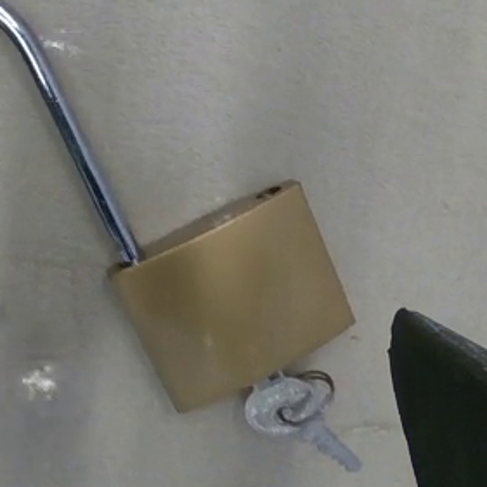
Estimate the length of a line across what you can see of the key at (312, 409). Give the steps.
Physical size: about 2.0 cm
Opposite edges: (301, 435), (327, 376)
Apparent size = sqrt((327 - 301)^2 + (435 - 376)^2) = 64 px
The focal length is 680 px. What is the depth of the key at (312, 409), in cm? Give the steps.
Depth = focal length * physical size / apparent size = 680 * 2.0 / 64 = 21.2 cm
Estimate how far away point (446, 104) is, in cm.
20.1
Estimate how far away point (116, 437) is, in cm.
19.9
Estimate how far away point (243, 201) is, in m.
0.192
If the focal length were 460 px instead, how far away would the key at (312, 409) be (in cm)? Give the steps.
Depth = focal length * physical size / apparent size = 460 * 2.0 / 64 = 14.4 cm
